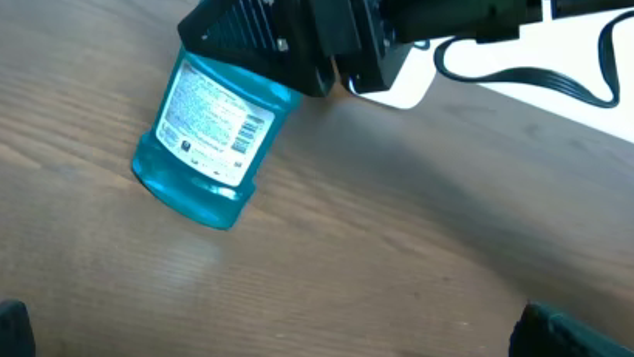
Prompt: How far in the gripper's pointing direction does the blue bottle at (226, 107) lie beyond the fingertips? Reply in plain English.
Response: Close to 18.3 cm.

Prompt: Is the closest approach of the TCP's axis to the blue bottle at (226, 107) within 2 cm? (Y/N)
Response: N

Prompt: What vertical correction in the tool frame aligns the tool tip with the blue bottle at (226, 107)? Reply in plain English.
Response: Move 2.4 cm down.

